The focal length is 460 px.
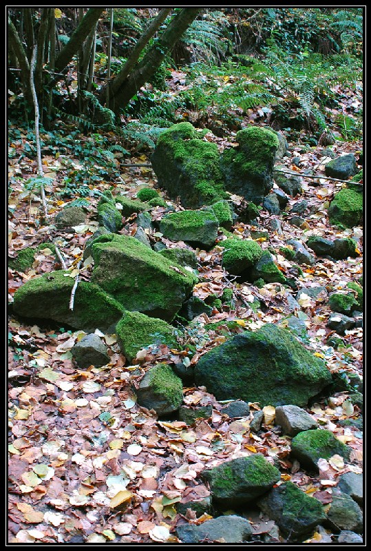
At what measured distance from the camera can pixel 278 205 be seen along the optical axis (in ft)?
22.6

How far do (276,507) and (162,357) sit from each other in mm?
1501

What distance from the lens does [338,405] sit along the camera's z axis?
11.5 feet

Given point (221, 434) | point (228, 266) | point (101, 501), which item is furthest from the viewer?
point (228, 266)

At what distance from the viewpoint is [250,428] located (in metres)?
3.24

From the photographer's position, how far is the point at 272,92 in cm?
956

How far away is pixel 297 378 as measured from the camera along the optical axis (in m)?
3.53

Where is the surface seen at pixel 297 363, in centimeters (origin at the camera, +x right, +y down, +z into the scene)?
(87, 68, 356)

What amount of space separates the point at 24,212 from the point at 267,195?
3.43 meters

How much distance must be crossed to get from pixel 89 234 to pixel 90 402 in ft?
8.28

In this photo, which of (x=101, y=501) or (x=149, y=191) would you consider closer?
(x=101, y=501)

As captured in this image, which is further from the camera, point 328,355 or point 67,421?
point 328,355

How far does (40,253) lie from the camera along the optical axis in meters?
5.01

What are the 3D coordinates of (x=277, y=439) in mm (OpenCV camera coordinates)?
(631, 1122, 3137)

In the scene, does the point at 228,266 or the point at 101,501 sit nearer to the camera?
the point at 101,501

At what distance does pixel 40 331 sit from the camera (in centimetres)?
420

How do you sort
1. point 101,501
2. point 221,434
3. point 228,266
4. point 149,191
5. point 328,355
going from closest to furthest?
point 101,501 → point 221,434 → point 328,355 → point 228,266 → point 149,191

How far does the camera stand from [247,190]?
6676 millimetres

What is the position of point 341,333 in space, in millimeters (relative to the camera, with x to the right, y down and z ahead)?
(1479, 551, 4344)

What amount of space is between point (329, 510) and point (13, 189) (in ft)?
16.7

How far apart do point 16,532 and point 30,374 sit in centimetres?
136

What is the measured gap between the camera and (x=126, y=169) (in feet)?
24.2

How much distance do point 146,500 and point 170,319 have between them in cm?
191
